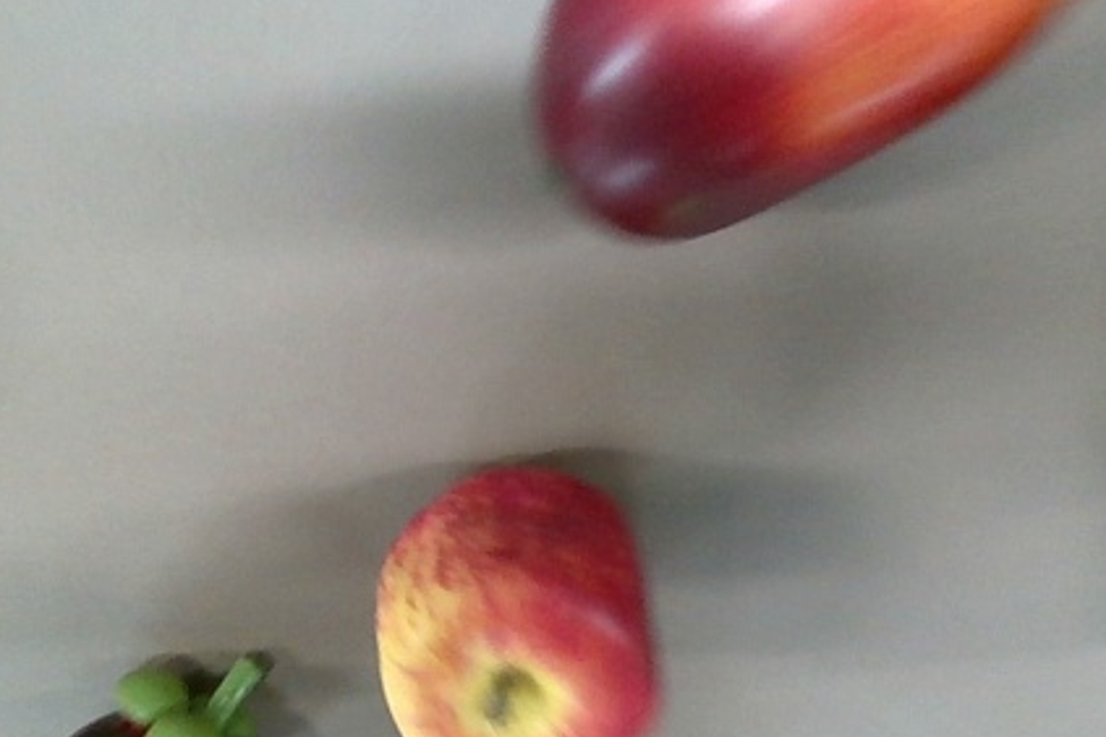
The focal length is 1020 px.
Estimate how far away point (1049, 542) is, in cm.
27.9
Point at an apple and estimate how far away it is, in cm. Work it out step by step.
Pixel: (513, 605)
Edges: (379, 649), (646, 612)
Size in pixels = sqrt((646 - 379)^2 + (649 - 612)^2) = 270 px
True size ≈ 6.0 cm
Depth = focal length * true size / size in pixels = 1020 * 6.0 / 270 = 22.7 cm
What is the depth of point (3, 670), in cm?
30.3
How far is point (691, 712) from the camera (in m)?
0.308
